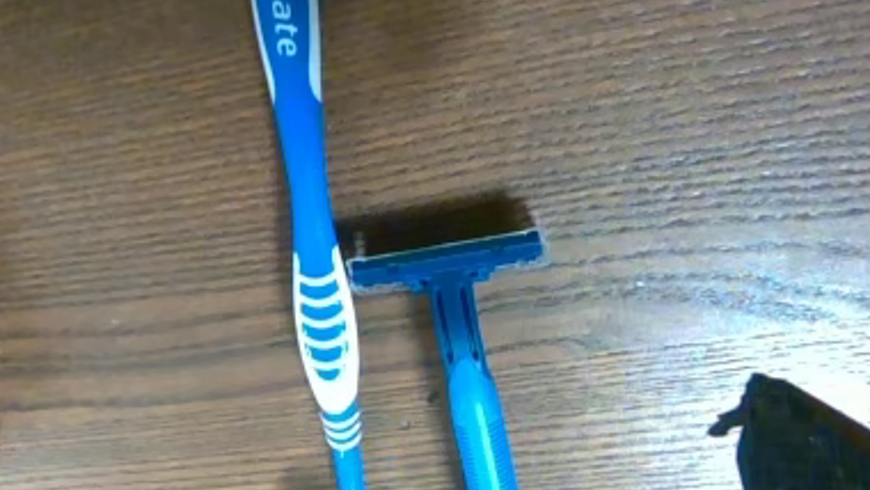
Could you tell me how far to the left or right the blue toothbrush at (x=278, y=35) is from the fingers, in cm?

Left by 1.0 centimetres

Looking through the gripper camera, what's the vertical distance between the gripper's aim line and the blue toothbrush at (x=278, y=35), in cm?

Up by 3.2 centimetres

